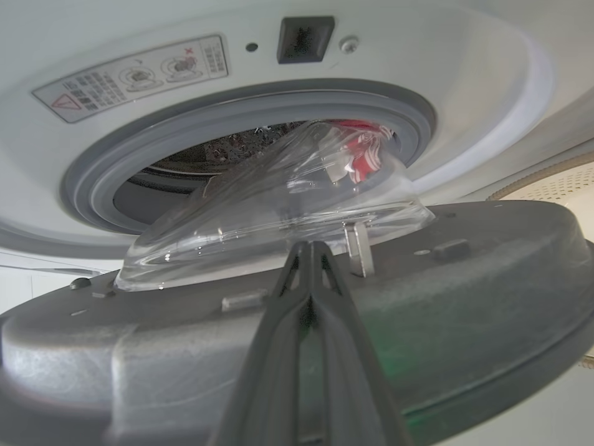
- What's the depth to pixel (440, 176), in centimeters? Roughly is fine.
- Looks like 36 centimeters.
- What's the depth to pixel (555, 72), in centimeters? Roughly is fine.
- Looks like 17 centimeters.
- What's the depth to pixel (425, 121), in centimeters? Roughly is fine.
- Looks like 22 centimeters.
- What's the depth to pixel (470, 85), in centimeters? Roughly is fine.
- Looks like 19 centimeters.
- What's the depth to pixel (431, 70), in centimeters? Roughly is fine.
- Looks like 17 centimeters.
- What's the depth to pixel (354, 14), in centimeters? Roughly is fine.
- Looks like 12 centimeters.
